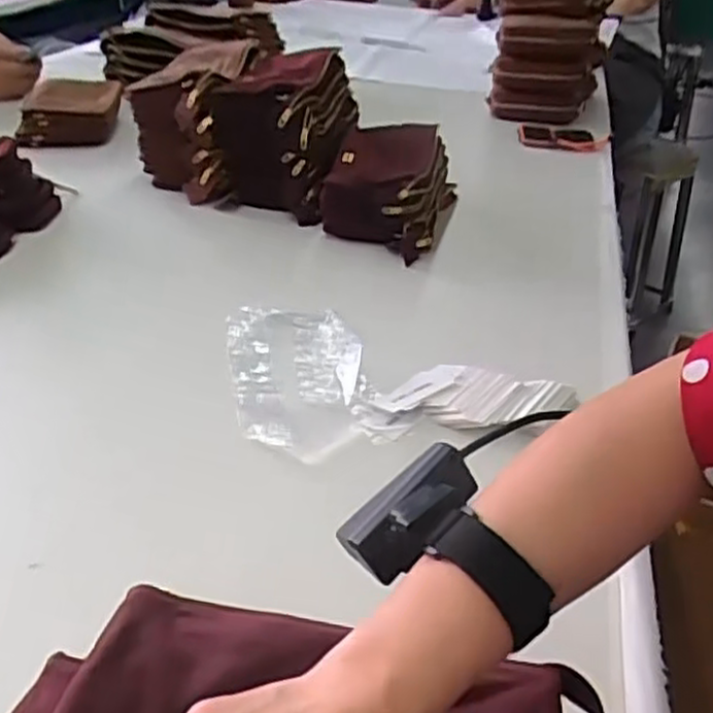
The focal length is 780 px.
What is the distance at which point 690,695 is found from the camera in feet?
3.734

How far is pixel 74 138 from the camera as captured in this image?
1.468 meters

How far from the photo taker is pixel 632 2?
85.55 inches

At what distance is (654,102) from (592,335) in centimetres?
186.4

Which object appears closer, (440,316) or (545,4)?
(440,316)

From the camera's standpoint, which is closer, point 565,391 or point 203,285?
point 565,391

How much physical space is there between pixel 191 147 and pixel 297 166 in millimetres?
164

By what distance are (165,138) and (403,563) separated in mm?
979

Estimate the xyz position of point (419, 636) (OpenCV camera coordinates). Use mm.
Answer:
(25, 112, 309)

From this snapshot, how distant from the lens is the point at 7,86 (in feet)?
5.590

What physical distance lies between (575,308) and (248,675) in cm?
85.1

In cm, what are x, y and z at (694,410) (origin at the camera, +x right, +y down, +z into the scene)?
(14.5, 2.3, 33.0)

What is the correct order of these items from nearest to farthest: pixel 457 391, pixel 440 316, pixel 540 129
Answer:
pixel 457 391
pixel 440 316
pixel 540 129

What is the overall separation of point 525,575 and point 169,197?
3.384 ft

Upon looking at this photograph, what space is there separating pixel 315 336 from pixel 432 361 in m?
0.303

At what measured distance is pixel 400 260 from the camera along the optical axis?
1.074 metres

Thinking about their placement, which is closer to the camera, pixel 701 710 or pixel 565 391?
pixel 565 391

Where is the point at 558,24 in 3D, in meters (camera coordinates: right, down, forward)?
(0.442, -0.723, 1.724)

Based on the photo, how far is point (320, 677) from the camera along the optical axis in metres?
0.313

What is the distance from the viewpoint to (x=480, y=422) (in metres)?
0.715

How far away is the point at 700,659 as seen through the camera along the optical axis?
1140 millimetres

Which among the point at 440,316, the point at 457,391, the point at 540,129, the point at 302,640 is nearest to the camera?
the point at 302,640

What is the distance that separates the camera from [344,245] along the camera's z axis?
1.113m
